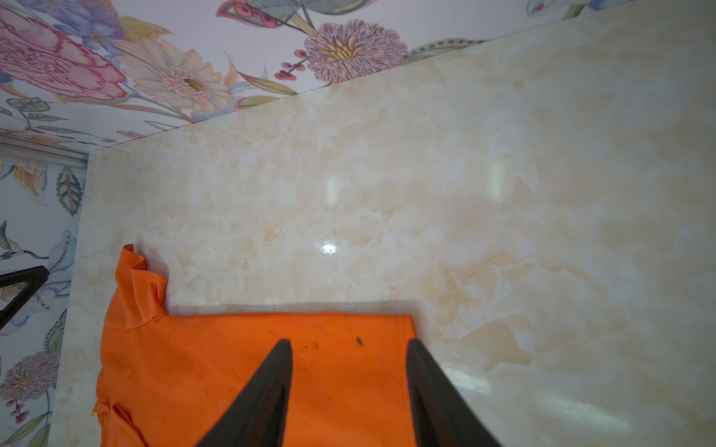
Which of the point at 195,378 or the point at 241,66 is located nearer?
the point at 241,66

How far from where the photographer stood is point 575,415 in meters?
0.159

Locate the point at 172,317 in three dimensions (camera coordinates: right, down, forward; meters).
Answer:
(-0.260, 0.138, 0.365)

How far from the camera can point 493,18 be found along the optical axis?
19.4 centimetres

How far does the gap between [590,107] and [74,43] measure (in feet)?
1.514

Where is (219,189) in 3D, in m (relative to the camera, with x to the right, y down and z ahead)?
(-0.188, -0.037, 0.360)

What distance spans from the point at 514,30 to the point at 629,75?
0.084 meters

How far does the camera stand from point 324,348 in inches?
9.69

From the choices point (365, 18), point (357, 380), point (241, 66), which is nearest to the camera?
point (365, 18)

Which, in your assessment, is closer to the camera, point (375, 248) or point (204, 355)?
point (375, 248)

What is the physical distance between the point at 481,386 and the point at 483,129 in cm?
18.6

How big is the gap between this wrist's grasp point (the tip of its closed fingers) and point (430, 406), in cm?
3.4

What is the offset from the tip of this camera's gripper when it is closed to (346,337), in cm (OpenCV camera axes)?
(-0.4, 5.6, 14.2)

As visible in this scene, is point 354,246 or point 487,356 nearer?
point 487,356

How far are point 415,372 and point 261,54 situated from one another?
281 millimetres

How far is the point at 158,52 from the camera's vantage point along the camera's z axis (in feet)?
0.836

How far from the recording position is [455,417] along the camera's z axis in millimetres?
61

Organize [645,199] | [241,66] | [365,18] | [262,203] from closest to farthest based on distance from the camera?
[645,199] → [365,18] → [241,66] → [262,203]

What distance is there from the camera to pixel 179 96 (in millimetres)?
327

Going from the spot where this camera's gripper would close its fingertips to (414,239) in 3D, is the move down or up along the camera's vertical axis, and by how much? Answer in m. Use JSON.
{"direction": "up", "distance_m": 0.032}

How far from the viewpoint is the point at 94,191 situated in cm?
57.9

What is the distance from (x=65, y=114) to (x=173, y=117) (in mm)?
171

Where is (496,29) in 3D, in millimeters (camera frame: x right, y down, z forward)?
(119, -143, 204)

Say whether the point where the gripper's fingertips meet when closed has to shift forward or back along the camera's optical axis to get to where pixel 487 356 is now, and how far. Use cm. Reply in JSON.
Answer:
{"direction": "forward", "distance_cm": 8.9}

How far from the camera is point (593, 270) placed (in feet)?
0.540

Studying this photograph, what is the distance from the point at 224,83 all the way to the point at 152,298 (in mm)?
315

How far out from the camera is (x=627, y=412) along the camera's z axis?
0.488 ft
